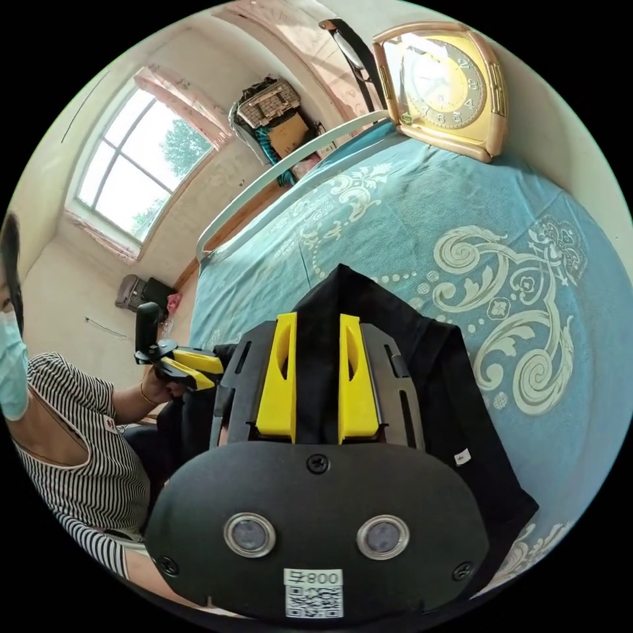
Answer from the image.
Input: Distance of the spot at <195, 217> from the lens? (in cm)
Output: 211.0
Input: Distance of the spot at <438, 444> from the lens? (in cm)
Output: 11.9
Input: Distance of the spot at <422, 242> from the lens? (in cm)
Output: 20.7
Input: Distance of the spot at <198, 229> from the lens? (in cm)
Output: 227.6
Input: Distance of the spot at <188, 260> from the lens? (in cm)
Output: 265.2
